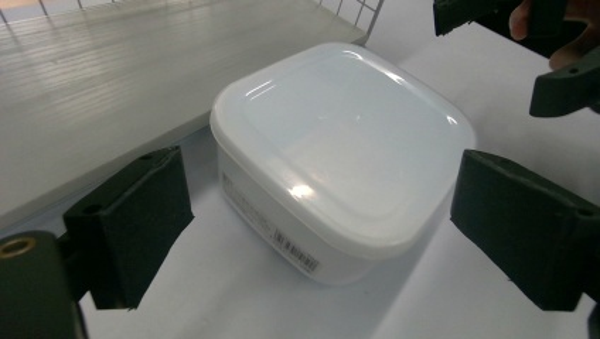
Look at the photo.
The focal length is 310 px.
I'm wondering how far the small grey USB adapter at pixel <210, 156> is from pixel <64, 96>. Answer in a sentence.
I don't see any small grey USB adapter in this image.
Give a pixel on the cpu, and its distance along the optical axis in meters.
I can't find the cpu in this picture.
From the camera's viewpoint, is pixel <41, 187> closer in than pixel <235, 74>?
yes
